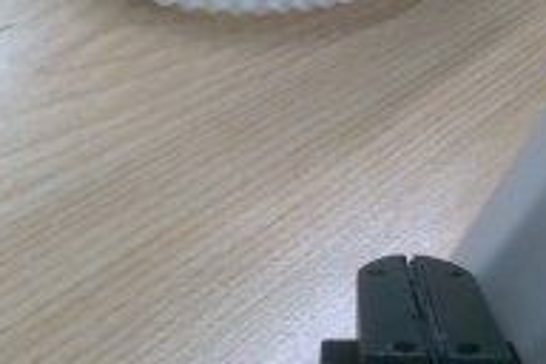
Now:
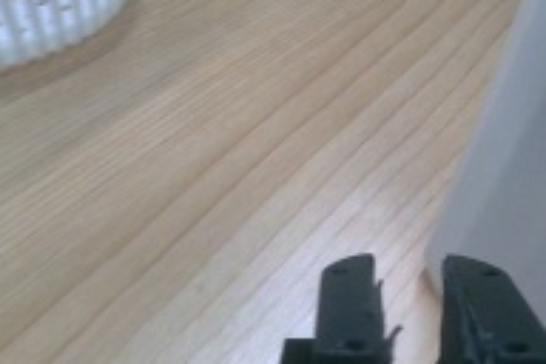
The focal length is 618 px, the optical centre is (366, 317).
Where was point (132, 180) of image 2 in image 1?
[478, 147]
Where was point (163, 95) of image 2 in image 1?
[493, 53]
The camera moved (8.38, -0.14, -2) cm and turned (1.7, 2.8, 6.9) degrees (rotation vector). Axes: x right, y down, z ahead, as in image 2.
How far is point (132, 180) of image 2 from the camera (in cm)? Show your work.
Match in image 1: (478, 147)
Lens distortion: small
With the camera's turn undone = (478, 147) rotated by (-1.7, -2.8, -6.9) degrees = (427, 157)
Disparity in x = 427 - 132 = 295 px
Pixels from centre = 427 - 366 = 61 px
Depth = (focal length × move right - pixels from centre × move ahead) / disparity = (618 × 8.38 - 61 × (-2)) / 295 = (5178.84 - (-122)) / 295 = 5300.84 / 295 = 18.0 cm
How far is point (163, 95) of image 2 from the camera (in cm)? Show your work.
Match in image 1: (493, 53)
Lens distortion: small
With the camera's turn undone = (493, 53) rotated by (-1.7, -2.8, -6.9) degrees = (430, 65)
Disparity in x = 430 - 163 = 267 px
Pixels from centre = 430 - 366 = 64 px
Depth = (focal length × move right - pixels from centre × move ahead) / disparity = (618 × 8.38 - 64 × (-2)) / 267 = (5178.84 - (-128)) / 267 = 5306.84 / 267 = 19.9 cm
